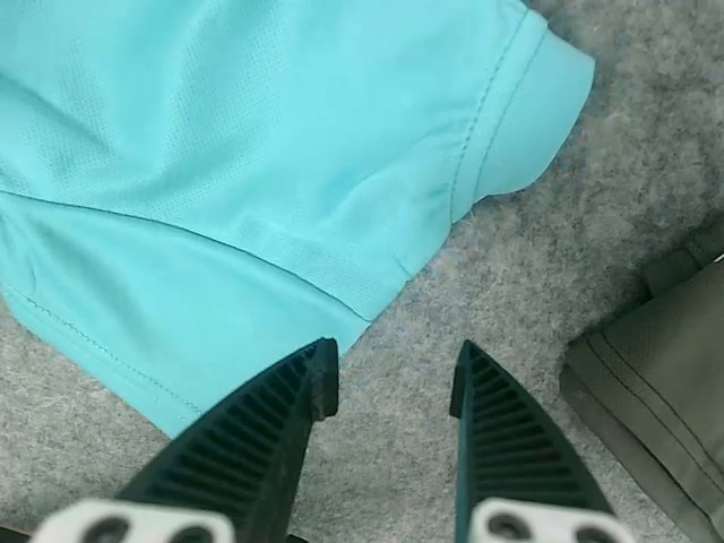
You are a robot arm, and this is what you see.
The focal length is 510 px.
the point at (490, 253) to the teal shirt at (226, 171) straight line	108 millimeters.
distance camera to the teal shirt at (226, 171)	190 millimeters.
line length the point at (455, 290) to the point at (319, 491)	112 millimeters.
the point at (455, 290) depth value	211 millimeters.
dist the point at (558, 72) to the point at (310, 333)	134 millimeters.
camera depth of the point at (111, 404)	222 millimeters.
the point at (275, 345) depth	215 millimeters.
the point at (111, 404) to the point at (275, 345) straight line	77 millimeters.
